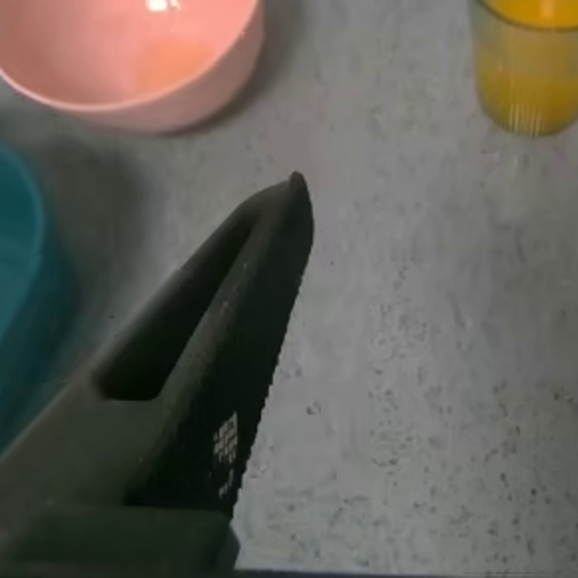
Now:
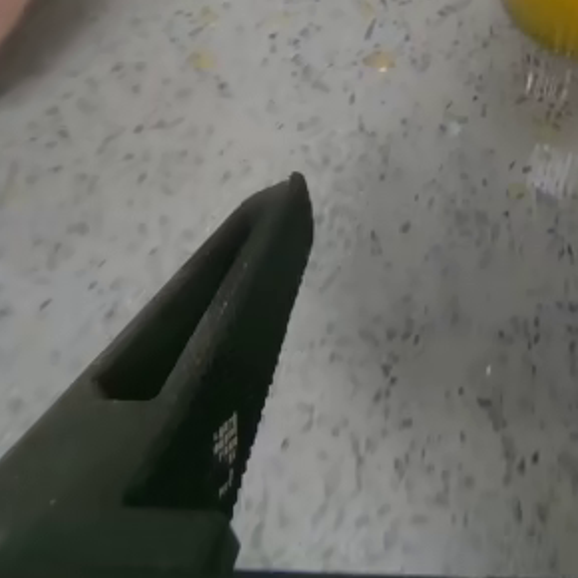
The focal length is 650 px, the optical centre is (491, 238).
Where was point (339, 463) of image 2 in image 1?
[371, 316]
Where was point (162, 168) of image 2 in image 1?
[297, 167]
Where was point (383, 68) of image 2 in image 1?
[414, 129]
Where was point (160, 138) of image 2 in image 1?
[297, 152]
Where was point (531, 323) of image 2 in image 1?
[474, 260]
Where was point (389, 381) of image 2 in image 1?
[400, 280]
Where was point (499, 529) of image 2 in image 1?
[446, 354]
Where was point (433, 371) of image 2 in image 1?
[422, 278]
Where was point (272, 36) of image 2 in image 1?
[358, 107]
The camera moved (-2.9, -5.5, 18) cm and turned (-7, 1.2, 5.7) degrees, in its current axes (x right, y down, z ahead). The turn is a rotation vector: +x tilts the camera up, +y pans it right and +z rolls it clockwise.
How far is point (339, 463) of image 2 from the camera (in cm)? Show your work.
Same point in image 1: (371, 316)
Lens distortion: small
Corrected for the turn = (371, 316) rotated by (7, -1.2, -5.7) degrees = (362, 249)
Shift in y = 249 - 463 = -214 px
Pixels from centre = 249 - 238 = 11 px
Depth = (focal length * move down - pixels from centre * move ahead) / shift = (650 * (-5.5) - 11 * 18) / (-214) = (-3575 - 198) / (-214) = -3773 / (-214) = 17.6 cm
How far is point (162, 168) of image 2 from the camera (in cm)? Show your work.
Same point in image 1: (297, 167)
Lens distortion: small
Corrected for the turn = (297, 167) rotated by (7, -1.2, -5.7) degrees = (268, 106)
Shift in x = 268 - 162 = 106 px
Pixels from centre = 268 - 491 = -223 px
Depth = (focal length * move right - pixels from centre * move ahead) / shift = (650 * (-2.9) - (-223) * 18) / 106 = (-1885 - (-4014)) / 106 = 2129 / 106 = 20.1 cm
